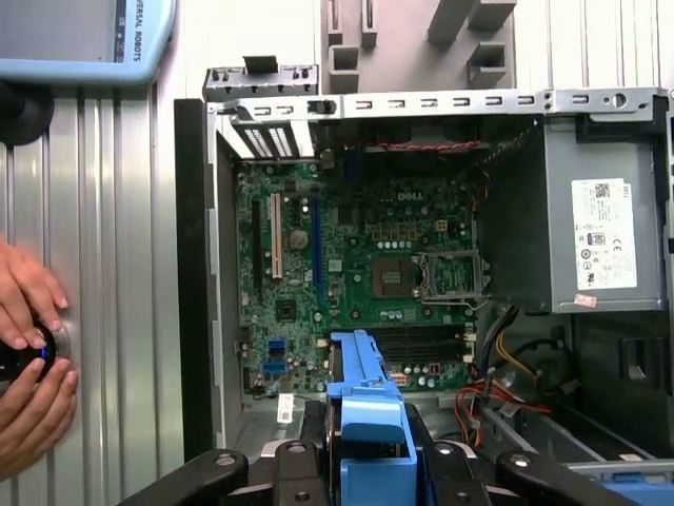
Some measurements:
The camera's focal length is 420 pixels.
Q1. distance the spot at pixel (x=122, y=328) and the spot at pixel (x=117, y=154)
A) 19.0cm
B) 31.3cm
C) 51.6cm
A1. A

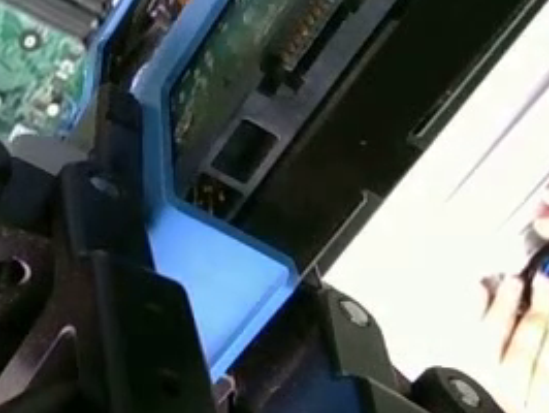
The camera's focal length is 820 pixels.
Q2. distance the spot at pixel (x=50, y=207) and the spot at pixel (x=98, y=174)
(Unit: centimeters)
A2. 1.1cm.

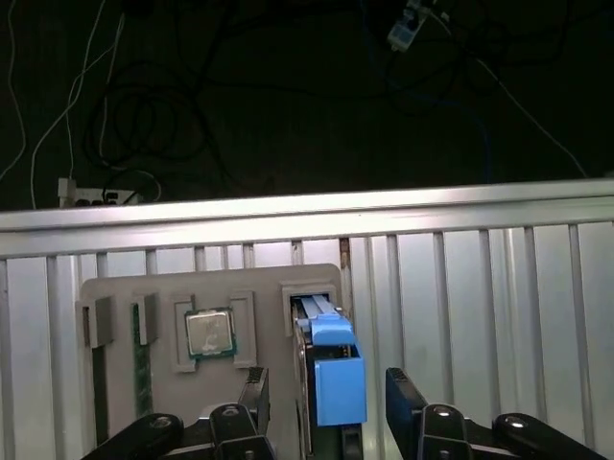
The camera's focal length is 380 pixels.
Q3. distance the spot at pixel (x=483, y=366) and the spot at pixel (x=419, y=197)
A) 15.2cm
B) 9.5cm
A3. A

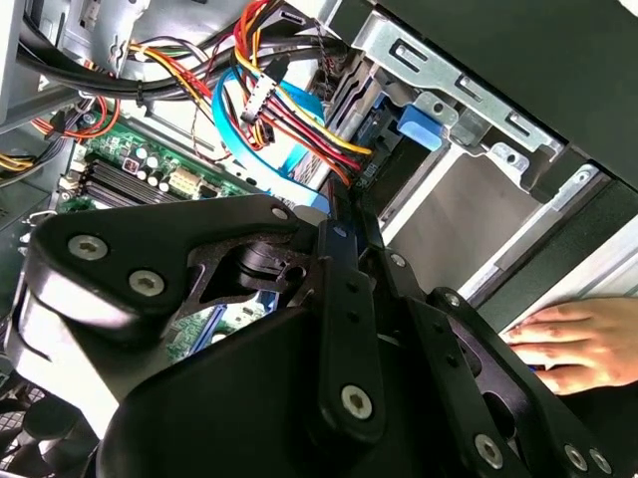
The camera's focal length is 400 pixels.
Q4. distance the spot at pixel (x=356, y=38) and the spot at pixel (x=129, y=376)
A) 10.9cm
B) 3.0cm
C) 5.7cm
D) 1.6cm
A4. A

